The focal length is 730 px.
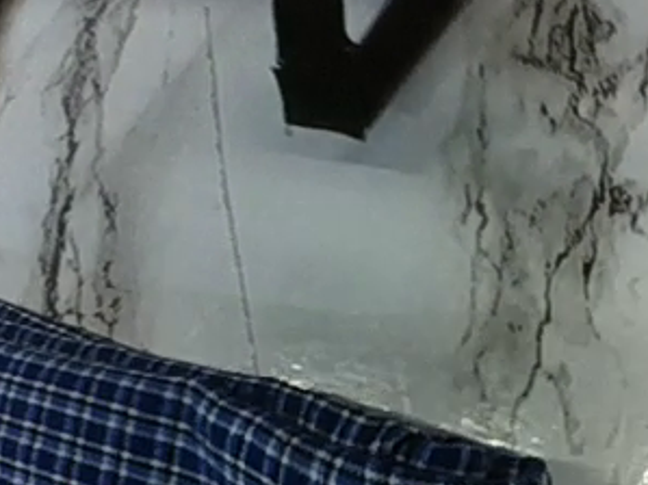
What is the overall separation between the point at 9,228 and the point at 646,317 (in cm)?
14.7

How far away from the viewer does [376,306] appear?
134 mm

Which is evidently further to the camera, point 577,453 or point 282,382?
point 282,382

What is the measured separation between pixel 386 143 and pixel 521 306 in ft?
0.138

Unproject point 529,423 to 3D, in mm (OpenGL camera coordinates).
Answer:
(35, -31, -118)

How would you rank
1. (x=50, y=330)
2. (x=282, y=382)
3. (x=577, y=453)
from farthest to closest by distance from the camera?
(x=50, y=330) > (x=282, y=382) > (x=577, y=453)

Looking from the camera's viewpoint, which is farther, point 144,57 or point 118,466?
point 144,57

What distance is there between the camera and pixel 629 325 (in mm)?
117

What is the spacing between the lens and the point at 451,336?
5.00 inches

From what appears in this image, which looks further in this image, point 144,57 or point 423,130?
point 144,57

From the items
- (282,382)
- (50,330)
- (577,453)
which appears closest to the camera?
(577,453)

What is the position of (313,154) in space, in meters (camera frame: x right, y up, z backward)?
(-0.002, 0.018, -0.148)

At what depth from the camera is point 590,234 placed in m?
0.123

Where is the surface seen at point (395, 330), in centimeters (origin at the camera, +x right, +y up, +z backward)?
(1.3, -1.6, -13.1)

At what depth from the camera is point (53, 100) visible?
7.11 inches

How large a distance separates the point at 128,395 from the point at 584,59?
0.110 metres

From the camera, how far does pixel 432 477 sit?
0.100 meters

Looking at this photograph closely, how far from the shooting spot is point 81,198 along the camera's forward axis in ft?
0.548

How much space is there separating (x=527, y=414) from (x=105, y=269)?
0.095 meters

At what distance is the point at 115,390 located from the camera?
5.44 inches

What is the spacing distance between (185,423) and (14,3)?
14.3 centimetres

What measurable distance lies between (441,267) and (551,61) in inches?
1.84

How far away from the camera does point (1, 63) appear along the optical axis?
0.194m
